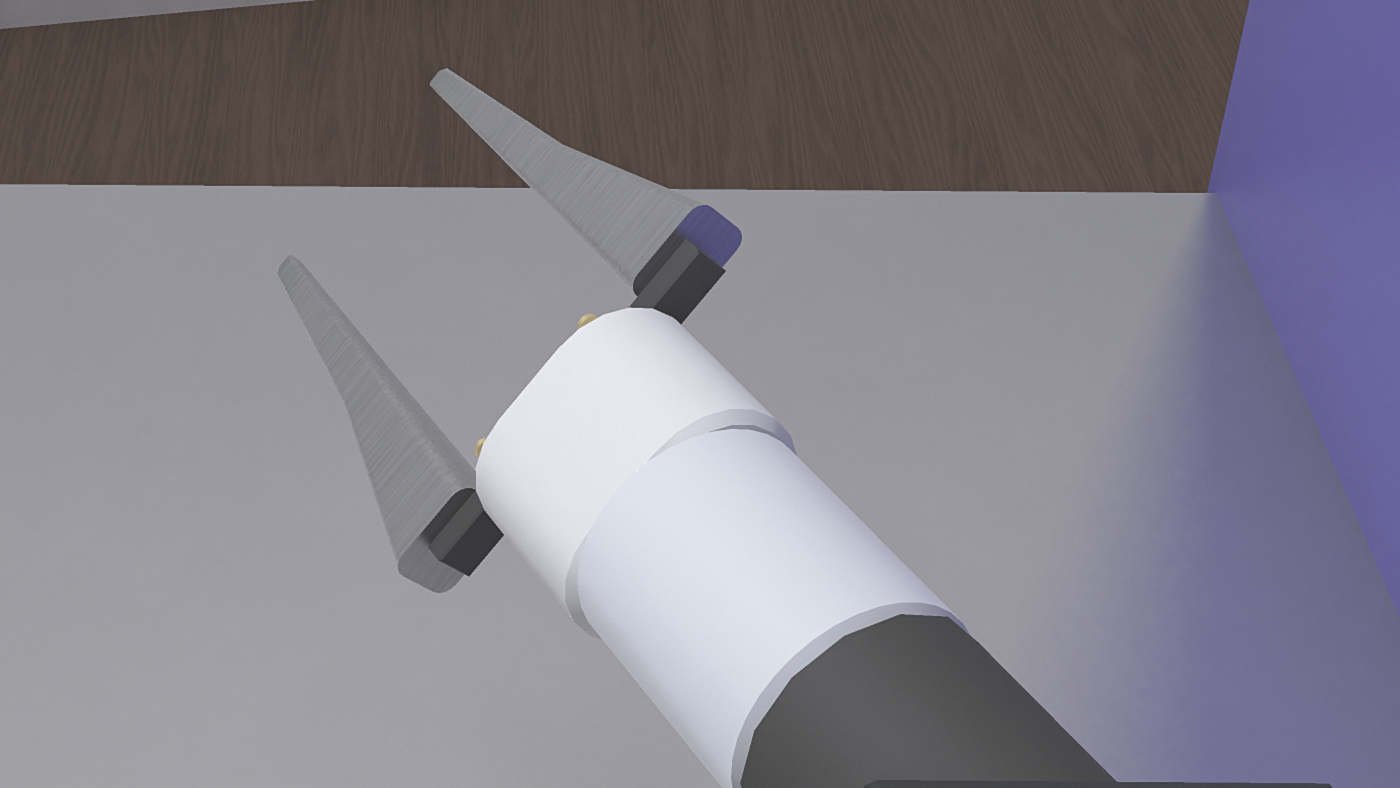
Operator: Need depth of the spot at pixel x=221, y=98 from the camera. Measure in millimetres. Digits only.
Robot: 2721
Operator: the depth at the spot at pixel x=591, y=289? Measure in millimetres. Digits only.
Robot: 1002
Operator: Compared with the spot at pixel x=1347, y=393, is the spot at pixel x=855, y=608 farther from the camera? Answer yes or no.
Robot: no
